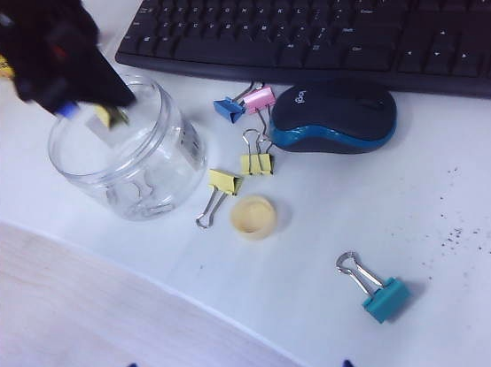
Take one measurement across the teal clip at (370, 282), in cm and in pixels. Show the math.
Real size ≈ 5.1 cm
Edge pixels: (342, 254), (398, 310)
Size in the image = √((398 - 342)² + (310 - 254)²) = 79 px
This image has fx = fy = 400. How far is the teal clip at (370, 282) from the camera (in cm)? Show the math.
Depth = focal length × real size / size in the image = 400 × 5.1 / 79 = 25.8 cm
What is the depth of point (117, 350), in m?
0.35
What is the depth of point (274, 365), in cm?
30.9
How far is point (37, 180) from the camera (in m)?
0.40
